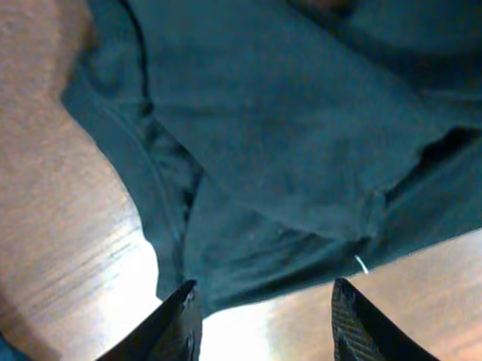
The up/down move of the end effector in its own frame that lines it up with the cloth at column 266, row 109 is 2.9 centimeters up.
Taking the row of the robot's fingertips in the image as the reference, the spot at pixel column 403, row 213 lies above it.
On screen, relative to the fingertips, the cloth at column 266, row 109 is higher.
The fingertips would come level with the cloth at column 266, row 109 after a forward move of 10.5 centimeters.
